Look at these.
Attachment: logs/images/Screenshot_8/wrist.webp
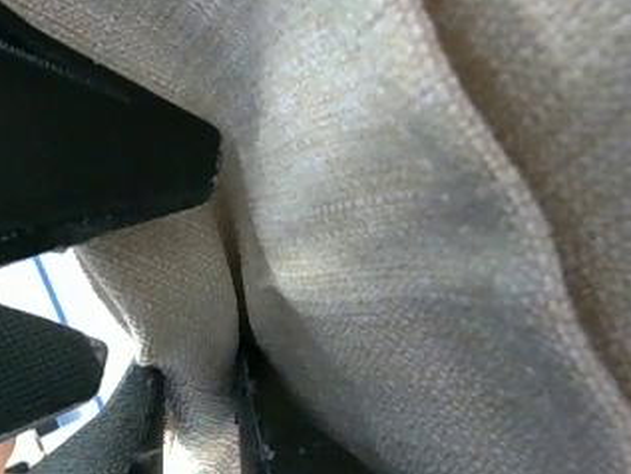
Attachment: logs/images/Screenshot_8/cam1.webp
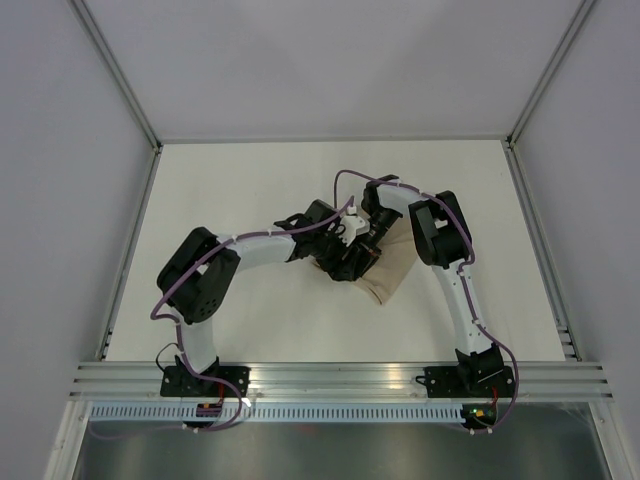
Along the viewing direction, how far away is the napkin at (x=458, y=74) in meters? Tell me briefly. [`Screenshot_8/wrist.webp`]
That's 0.075 m.
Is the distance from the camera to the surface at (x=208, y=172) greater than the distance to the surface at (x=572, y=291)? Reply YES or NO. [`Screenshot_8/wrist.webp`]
YES
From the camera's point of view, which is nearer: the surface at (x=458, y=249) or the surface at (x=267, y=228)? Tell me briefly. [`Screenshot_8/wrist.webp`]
That would be the surface at (x=458, y=249).
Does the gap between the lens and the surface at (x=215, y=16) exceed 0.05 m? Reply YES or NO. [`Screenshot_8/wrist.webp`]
YES
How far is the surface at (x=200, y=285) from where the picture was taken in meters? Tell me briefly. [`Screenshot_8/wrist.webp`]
It's about 0.123 m away.
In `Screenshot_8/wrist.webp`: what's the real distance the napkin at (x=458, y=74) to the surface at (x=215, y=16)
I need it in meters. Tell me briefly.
Close to 0.033 m.
